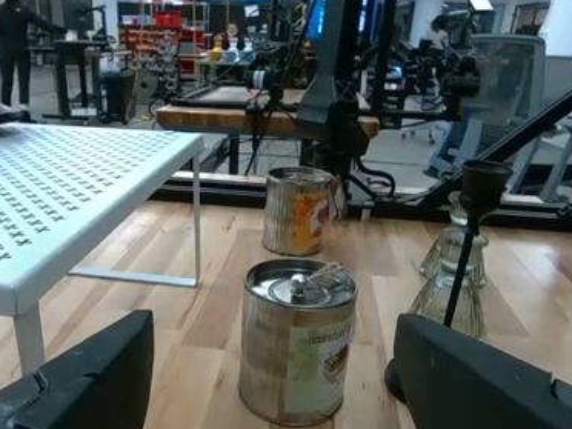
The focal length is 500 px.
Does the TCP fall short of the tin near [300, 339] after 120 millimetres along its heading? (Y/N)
Y.
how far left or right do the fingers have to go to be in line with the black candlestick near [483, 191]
Close to 0.145 metres right.
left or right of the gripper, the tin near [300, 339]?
Right!
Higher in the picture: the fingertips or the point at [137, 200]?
In the picture, the point at [137, 200] appears higher than the fingertips.
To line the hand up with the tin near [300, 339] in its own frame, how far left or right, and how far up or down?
Move the gripper 0.029 metres right and 0.095 metres down.
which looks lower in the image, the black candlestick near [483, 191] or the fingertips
In the image, the fingertips appear lower than the black candlestick near [483, 191].
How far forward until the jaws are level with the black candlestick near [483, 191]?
About 0.210 metres.
